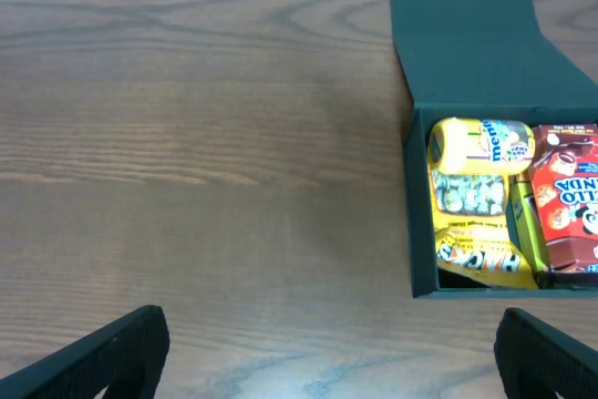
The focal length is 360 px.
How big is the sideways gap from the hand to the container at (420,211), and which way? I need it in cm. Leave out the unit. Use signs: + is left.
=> -9.0
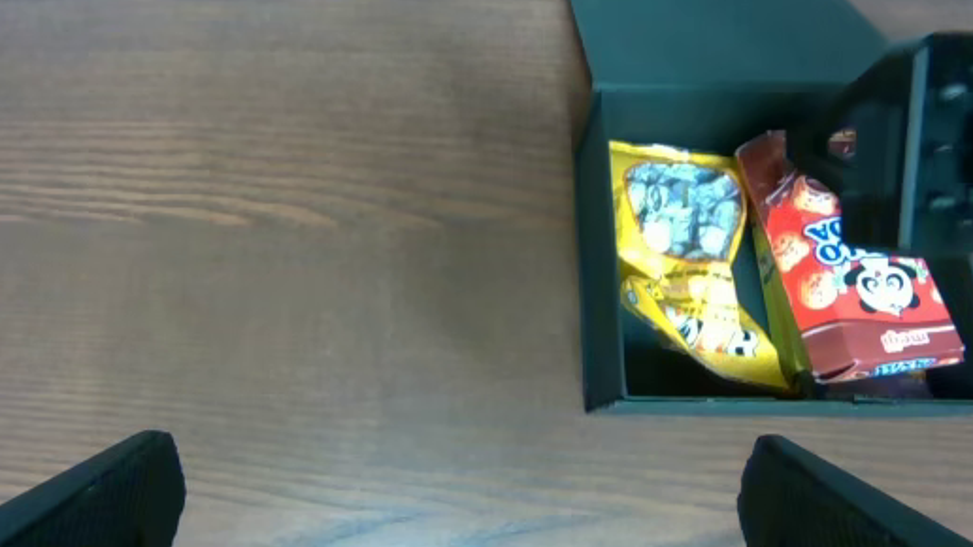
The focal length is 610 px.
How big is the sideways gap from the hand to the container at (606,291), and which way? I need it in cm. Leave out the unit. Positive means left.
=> -8.3
